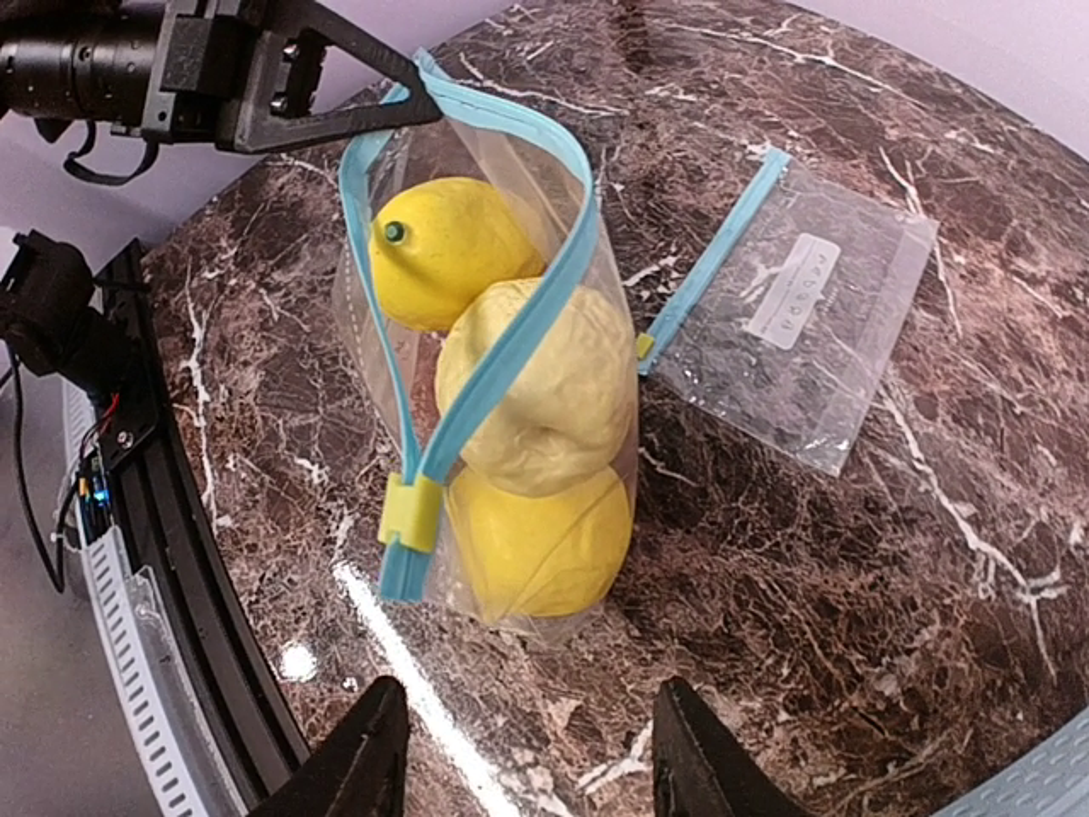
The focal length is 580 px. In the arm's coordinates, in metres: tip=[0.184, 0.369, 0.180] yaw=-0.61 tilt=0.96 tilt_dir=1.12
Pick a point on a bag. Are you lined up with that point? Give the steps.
Bag: at (776, 332)
Spot straight below the gripper: (616, 701)
Error right in the image ≈ 0.102 m
Error up in the image ≈ 0.184 m
Image right, in the arm's axes = (cos(yaw), sin(yaw)) = (cos(-0.61), sin(-0.61)) = (0.820, -0.573)
Image up, in the arm's axes = (-sin(yaw), cos(yaw)) = (0.573, 0.820)
Move = error right × image right + error up × image up = 0.102 × (0.820, -0.573) + 0.184 × (0.573, 0.820) = (0.189, 0.092) m
New position = tip + move = (0.184, 0.369) + (0.189, 0.092) = (0.373, 0.461) m
Length of the move = √(0.189² + 0.092²) = 0.210 m
Lined up (within 0.02 m)? 0.210 ≥ 0.02, so no
